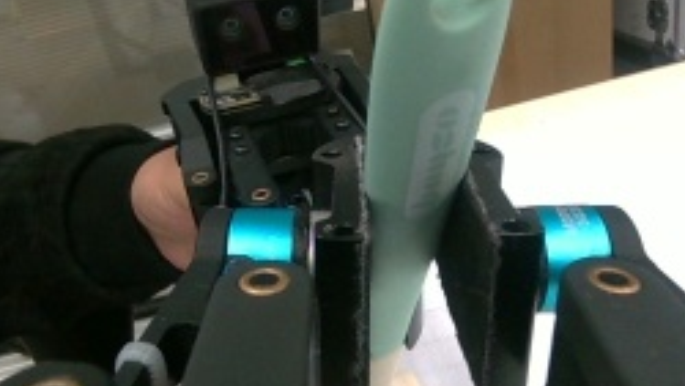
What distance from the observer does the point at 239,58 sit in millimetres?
215

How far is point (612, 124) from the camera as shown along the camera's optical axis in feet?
1.676

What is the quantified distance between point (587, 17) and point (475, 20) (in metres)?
2.015

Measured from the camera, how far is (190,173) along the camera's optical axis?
18.2 cm

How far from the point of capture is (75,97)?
243.0 cm

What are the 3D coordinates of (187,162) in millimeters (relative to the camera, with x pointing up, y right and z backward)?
(10, -49, -187)

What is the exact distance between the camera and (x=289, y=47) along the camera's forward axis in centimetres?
21.7

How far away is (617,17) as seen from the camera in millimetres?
2238

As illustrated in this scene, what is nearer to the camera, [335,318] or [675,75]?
[335,318]

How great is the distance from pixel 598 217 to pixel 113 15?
99.38 inches

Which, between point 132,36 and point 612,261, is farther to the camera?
point 132,36

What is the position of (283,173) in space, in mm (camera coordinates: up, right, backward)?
(7, -21, -214)

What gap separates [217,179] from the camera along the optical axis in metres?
0.182

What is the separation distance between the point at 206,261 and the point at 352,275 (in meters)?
0.020

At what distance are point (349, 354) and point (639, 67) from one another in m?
2.419

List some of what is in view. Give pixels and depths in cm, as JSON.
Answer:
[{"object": "mint-green handle", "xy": [445, 42], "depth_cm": 7.8}]

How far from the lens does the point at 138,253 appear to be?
29.9 centimetres

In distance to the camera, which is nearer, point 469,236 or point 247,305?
point 247,305
